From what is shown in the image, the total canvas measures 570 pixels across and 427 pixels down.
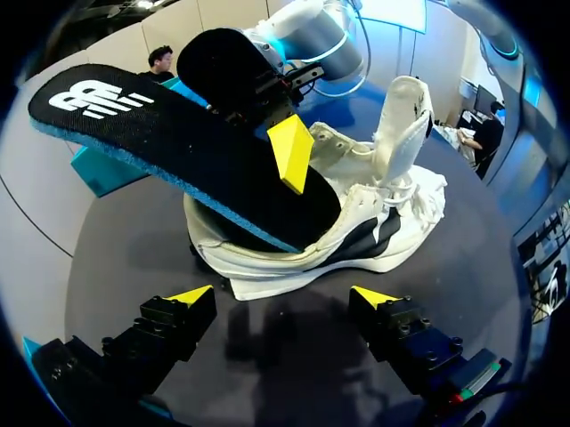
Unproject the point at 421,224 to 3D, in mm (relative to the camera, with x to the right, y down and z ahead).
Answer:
(138, 7, 151)

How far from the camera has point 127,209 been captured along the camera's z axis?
274mm

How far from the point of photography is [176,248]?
0.718ft

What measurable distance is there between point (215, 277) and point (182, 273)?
0.048m

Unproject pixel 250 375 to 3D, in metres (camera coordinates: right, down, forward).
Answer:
(-0.031, 0.152, 0.132)

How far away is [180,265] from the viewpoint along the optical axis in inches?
8.06

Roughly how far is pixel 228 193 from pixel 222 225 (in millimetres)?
43

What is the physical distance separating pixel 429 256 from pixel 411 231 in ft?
0.237

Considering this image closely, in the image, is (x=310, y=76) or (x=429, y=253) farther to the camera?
(x=429, y=253)

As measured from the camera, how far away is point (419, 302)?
15.2 cm

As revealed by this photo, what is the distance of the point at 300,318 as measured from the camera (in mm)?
164

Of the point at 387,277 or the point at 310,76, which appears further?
the point at 387,277

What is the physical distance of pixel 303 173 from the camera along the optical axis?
97mm

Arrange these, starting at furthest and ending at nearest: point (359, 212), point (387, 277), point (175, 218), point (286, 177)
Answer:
point (175, 218)
point (387, 277)
point (359, 212)
point (286, 177)

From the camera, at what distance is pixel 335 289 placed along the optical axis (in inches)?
6.97

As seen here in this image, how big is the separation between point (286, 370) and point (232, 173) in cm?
17.3

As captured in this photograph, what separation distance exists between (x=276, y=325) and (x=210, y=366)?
86mm

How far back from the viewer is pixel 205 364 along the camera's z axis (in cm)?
13.8

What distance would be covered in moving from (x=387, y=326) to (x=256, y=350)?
0.447ft

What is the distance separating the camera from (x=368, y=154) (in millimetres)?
138

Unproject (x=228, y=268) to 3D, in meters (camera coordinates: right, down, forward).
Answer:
(-0.039, 0.036, 0.128)

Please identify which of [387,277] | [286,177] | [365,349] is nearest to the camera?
[286,177]
